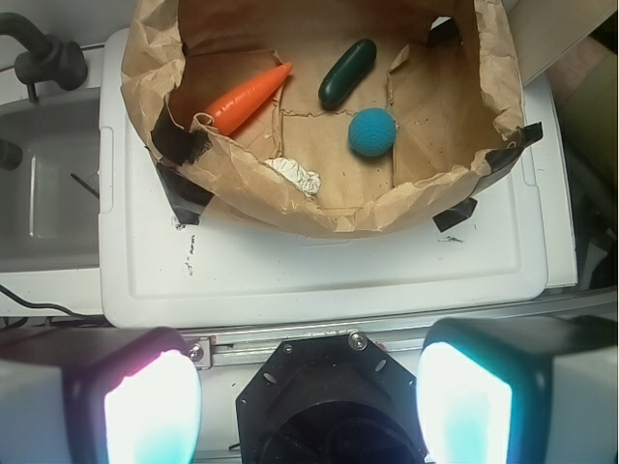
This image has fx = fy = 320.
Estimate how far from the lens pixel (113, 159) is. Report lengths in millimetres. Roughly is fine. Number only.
289
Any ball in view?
yes
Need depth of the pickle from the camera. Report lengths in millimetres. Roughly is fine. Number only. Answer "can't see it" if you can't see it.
280
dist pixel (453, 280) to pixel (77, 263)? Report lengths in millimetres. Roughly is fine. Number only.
349
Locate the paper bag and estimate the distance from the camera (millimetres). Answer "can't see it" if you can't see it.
(289, 197), 166 mm
